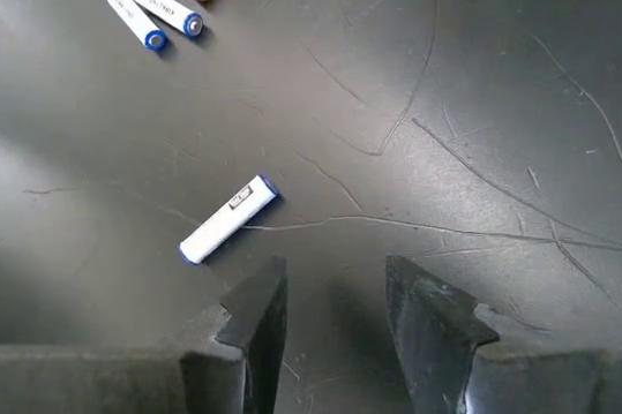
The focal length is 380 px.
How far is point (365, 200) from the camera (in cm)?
13.5
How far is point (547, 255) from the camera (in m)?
0.113
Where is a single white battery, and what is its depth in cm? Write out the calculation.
Location: (227, 218)
Edge pixels: (185, 257), (269, 183)
Size in the image = √((269 − 185)² + (257 − 183)²) = 112 px
Actual size ≈ 4.3 cm
Distance = focal length × actual size ÷ size in the image = 380 × 4.3 ÷ 112 = 14.6 cm
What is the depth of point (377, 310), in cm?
12.6
